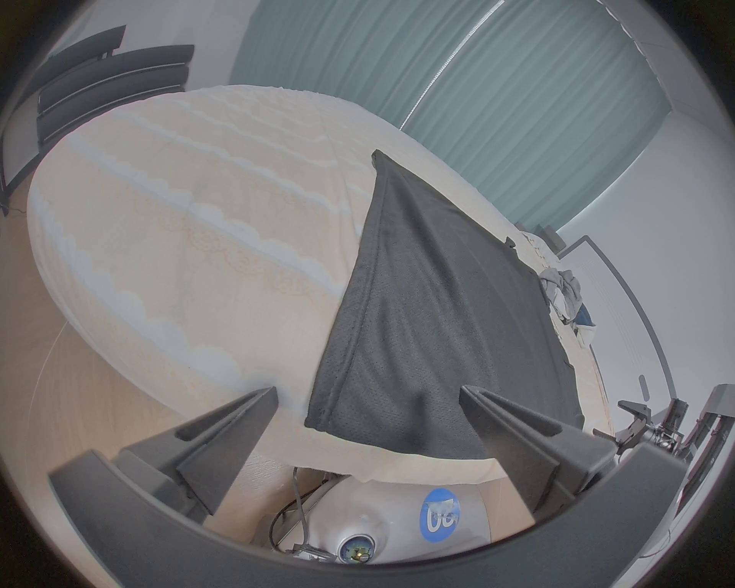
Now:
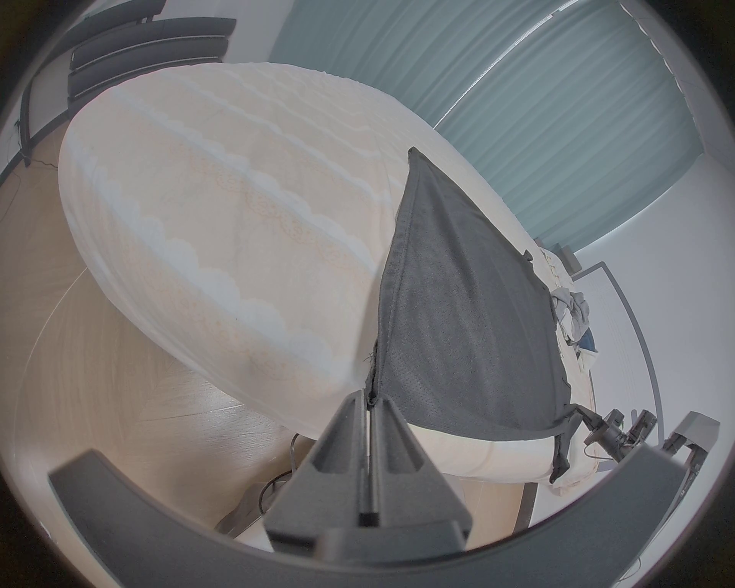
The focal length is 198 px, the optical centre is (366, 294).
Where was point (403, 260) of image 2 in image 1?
[367, 273]
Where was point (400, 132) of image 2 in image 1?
[362, 137]
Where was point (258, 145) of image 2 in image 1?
[203, 174]
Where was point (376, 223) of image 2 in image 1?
[334, 237]
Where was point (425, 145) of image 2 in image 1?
[390, 146]
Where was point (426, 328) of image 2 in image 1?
[401, 345]
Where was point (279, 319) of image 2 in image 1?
[232, 363]
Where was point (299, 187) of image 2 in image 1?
[245, 213]
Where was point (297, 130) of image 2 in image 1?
[246, 151]
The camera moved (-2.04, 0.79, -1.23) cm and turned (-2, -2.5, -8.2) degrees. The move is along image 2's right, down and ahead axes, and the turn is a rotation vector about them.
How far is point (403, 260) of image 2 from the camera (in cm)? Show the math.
Same point in image 1: (367, 273)
Lens distortion: small
With the camera's turn undone = (367, 273) rotated by (2, 2.5, 8.2) degrees = (379, 267)
Disparity in x = 379 − 403 = -24 px
Pixels from centre = 379 − 366 = 13 px
Depth = (focal length × move right − pixels from centre × move ahead) / disparity = (198 × (-2.04) − 13 × (-1.23)) / (-24) = (-403.92 − (-15.99)) / (-24) = -387.93 / (-24) = 16.2 cm
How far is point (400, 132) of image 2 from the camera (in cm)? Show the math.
Same point in image 1: (362, 137)
Lens distortion: too large to triangulate
Depth by eye ≈ 39.3 cm
